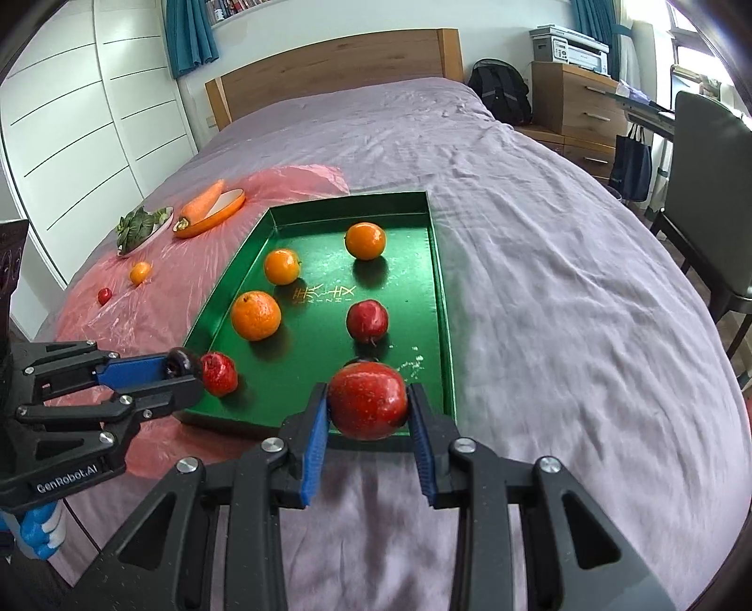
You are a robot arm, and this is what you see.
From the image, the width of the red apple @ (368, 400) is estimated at 3.1cm.
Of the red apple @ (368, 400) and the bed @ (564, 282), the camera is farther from the bed.
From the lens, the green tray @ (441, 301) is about 22.0cm away.
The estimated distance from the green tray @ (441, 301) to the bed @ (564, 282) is 12.7cm.
